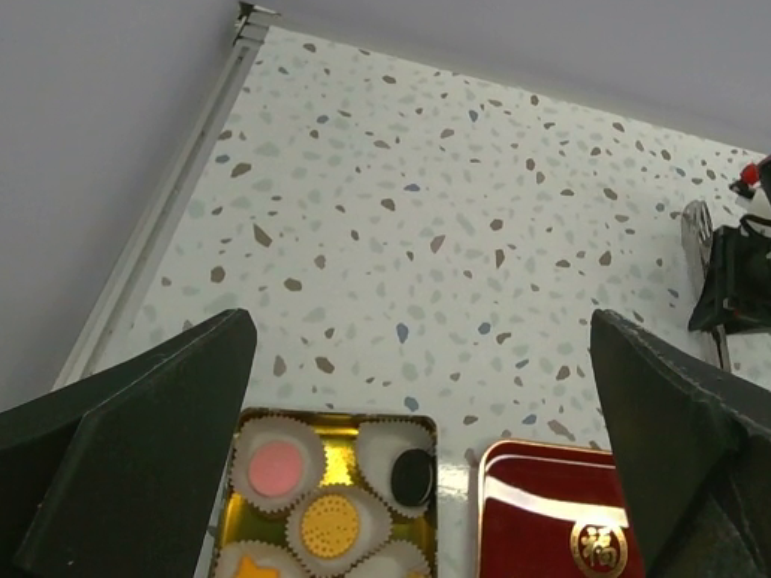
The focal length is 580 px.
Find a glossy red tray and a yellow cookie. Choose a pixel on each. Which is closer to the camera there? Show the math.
Glossy red tray: pixel (553, 519), depth ~ 53.4 cm
Yellow cookie: pixel (330, 519), depth ~ 47.7 cm
Compare the depths: 47.7 < 53.4
Answer: yellow cookie
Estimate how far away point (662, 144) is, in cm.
84.3
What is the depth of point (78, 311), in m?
0.559
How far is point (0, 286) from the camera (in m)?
0.447
